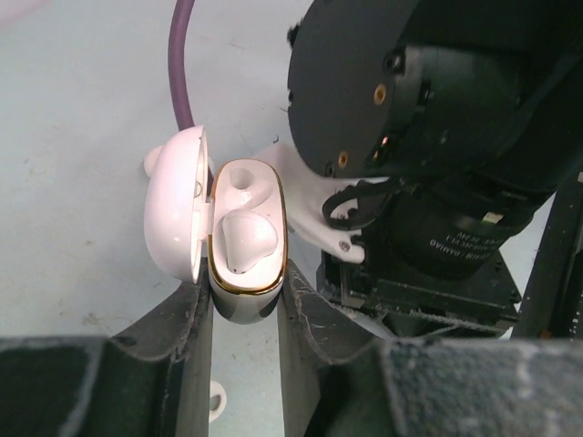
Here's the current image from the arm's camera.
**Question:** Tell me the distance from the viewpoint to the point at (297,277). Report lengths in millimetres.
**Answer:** 119

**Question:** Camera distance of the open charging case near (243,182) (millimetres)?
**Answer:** 126

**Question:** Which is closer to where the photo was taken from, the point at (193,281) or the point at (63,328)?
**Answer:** point at (193,281)

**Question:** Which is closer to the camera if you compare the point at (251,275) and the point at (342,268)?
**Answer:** point at (251,275)

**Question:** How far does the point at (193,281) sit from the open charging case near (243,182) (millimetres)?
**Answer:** 38

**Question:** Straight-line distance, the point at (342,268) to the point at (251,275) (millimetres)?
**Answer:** 94

